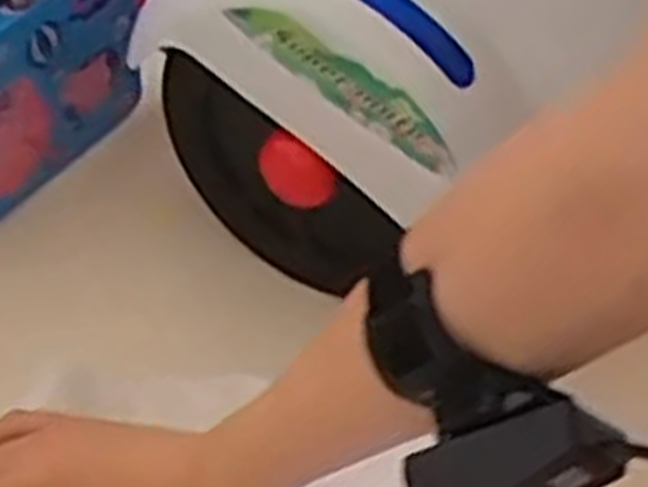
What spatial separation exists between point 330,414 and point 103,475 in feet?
0.32

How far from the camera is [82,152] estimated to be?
0.83m

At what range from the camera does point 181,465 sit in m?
0.50

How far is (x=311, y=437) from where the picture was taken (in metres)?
0.48

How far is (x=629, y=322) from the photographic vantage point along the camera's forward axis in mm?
393

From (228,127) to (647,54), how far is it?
0.41m

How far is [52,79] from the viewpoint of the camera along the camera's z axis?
2.515 feet

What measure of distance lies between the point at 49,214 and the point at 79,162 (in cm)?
4.3

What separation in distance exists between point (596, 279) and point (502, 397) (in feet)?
0.17

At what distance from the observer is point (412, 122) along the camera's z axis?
624 millimetres

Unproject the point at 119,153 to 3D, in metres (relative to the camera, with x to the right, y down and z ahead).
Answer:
(-0.135, -0.059, 0.841)

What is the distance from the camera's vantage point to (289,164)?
675mm

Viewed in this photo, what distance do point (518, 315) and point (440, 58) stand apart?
252mm

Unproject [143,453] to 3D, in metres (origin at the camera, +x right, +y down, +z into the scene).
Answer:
(-0.073, 0.084, 0.504)

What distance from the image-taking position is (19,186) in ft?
2.61

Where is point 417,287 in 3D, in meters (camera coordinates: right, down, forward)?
(0.031, 0.015, 0.417)

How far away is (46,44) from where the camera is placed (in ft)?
2.43
